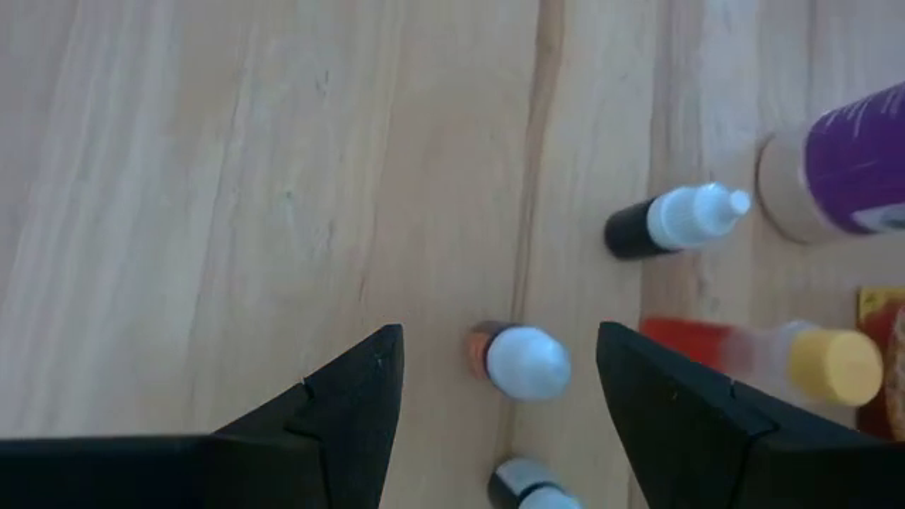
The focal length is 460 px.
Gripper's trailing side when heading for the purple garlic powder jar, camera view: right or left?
left
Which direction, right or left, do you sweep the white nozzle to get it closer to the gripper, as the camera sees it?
left
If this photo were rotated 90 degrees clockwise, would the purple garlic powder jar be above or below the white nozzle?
below
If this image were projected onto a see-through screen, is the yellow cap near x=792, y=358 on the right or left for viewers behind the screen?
left
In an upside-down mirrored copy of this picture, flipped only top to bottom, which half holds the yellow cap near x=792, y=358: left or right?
right
